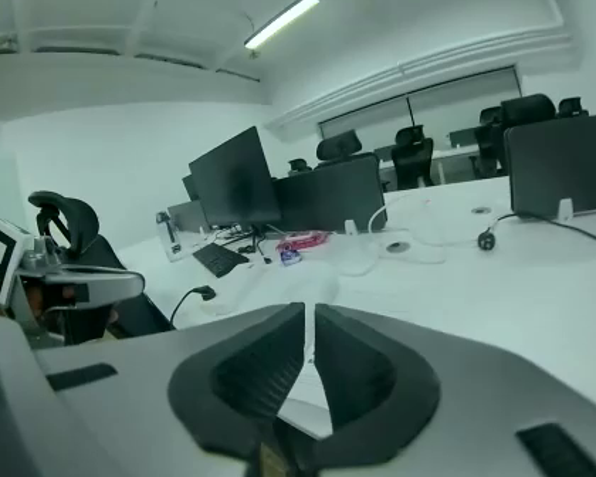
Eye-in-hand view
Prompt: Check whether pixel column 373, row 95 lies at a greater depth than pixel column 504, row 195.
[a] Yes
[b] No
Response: [a] Yes

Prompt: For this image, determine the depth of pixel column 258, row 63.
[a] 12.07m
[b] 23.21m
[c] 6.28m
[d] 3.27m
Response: [d] 3.27m

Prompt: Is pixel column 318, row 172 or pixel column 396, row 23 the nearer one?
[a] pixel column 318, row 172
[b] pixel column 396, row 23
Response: [a] pixel column 318, row 172

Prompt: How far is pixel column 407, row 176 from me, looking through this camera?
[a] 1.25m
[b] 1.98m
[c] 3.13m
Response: [b] 1.98m

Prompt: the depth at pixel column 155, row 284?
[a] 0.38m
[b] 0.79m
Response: [b] 0.79m

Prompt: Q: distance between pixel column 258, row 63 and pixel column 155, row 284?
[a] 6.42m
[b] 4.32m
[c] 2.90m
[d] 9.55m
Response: [b] 4.32m

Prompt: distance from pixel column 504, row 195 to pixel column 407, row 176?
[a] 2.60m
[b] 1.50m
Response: [b] 1.50m

